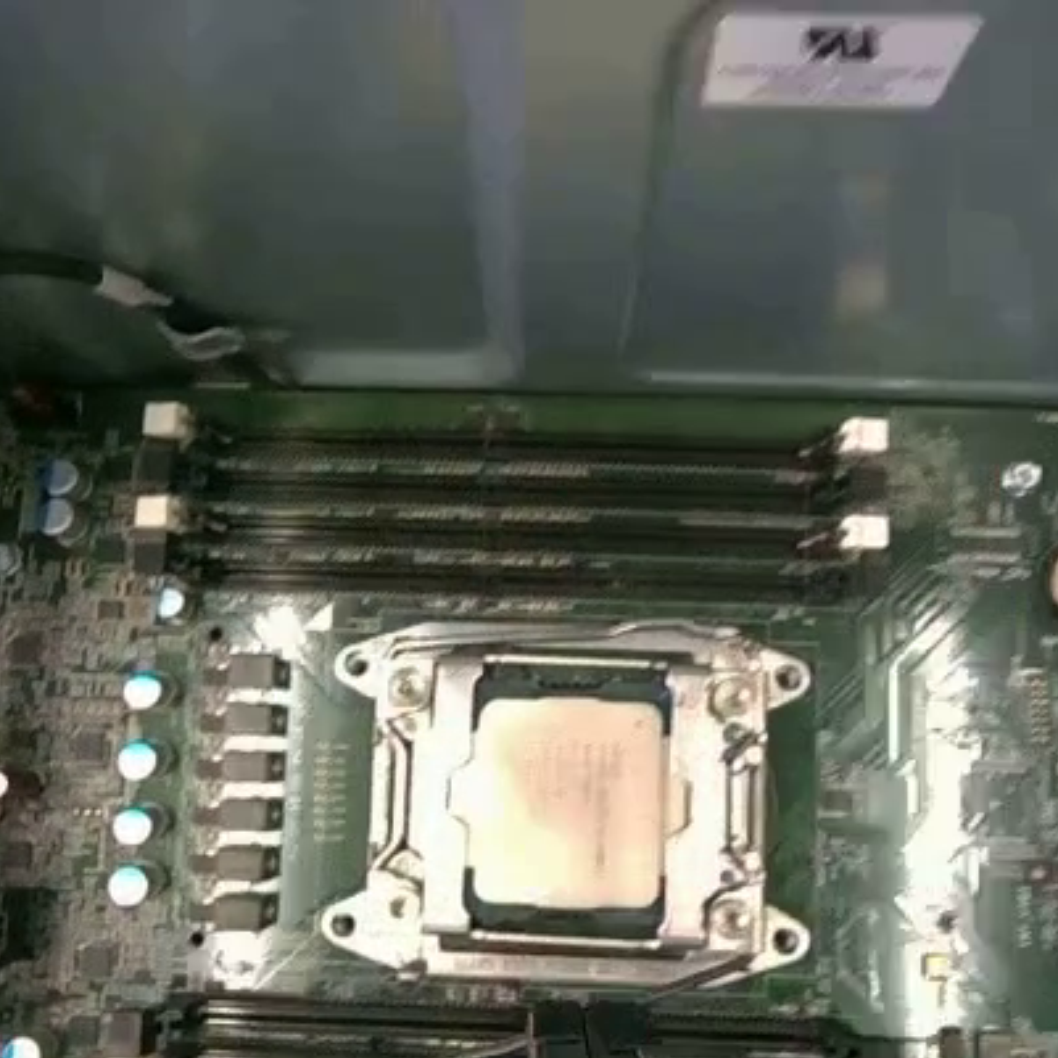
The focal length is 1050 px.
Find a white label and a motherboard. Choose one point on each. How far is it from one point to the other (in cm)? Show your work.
White label: at (774, 59), depth ~ 12.9 cm
Motherboard: at (362, 724), depth ~ 23.2 cm
Gap across the image ~ 11.2 cm
Depth gap = 23.2 - 12.9 = 10.3 cm
Distance = sqrt(gap across the image**2 + depth gap**2) = sqrt(11.2**2 + 10.3**2) = 15.2 cm
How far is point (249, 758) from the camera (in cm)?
22.6
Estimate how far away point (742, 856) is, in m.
0.22
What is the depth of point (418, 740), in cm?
22.7
